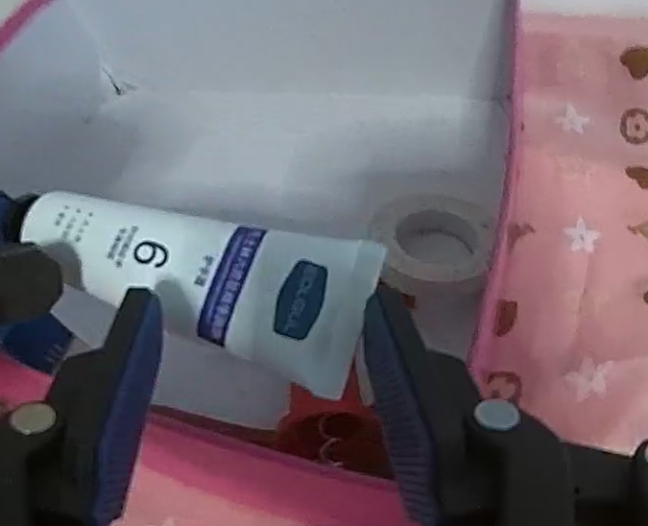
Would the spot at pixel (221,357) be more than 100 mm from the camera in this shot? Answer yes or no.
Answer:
Yes.
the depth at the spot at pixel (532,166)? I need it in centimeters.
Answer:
29.0
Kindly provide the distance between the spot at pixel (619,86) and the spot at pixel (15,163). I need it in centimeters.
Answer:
35.8
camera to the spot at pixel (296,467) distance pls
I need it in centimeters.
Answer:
11.9
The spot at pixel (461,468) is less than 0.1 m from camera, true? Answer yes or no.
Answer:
Yes.
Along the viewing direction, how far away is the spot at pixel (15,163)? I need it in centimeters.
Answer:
33.1
